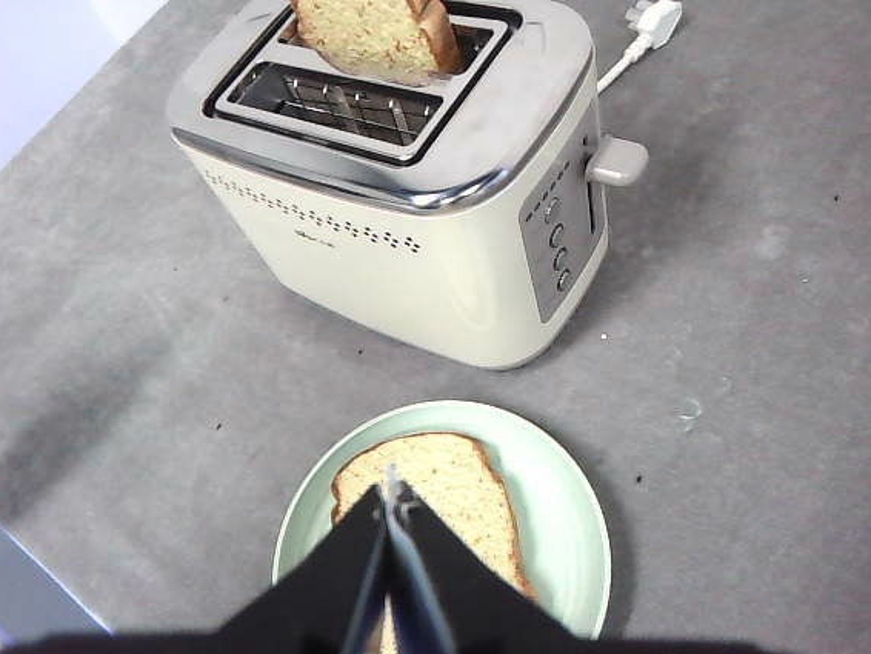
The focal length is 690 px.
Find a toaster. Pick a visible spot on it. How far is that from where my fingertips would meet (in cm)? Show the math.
Where the fingertips would meet: at (390, 501), depth ~ 13.4 cm
Toaster: at (434, 211), depth ~ 33.4 cm
Ahead = object depth - fingertip depth = 33.4 - 13.4 = 20.0 cm
Right of the fingertips ~ 2.1 cm
Down from the fingertips ~ -10.1 cm
Distance = sqrt(ahead**2 + right**2 + down**2) = sqrt(20.0**2 + 2.1**2 + (-10.1)**2) = 22.5 cm
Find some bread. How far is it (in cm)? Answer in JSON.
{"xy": [390, 39], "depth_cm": 39.5}
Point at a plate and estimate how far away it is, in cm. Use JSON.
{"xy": [554, 503], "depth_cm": 41.7}
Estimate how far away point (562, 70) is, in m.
0.345
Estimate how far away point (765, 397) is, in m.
0.418
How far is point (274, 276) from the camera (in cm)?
59.1
